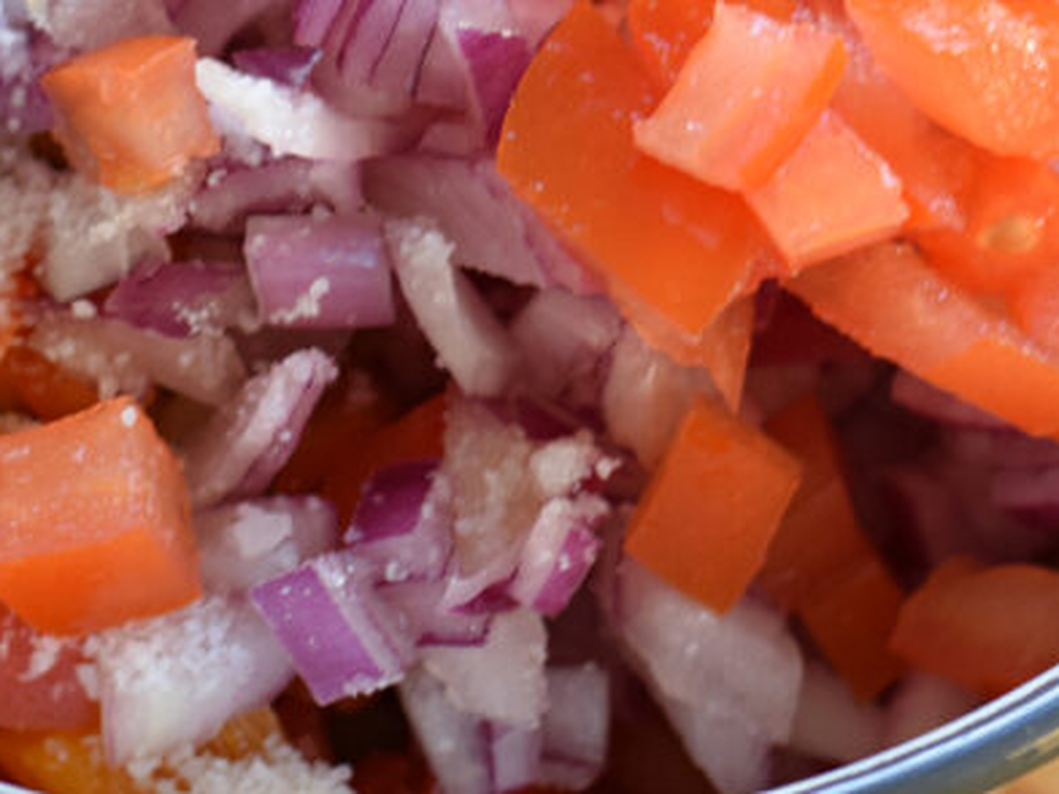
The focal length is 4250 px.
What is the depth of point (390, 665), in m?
0.293
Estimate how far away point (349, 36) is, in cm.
30.2
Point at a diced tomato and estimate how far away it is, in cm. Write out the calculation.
Pixel: (620, 182)
Edge pixels: (536, 52), (717, 320)
Apparent size = sqrt((717 - 536)**2 + (320 - 52)**2) = 323 px
Real size ~ 2.2 cm
Depth = focal length * real size / apparent size = 4250 * 2.2 / 323 = 28.9 cm
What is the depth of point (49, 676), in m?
0.292
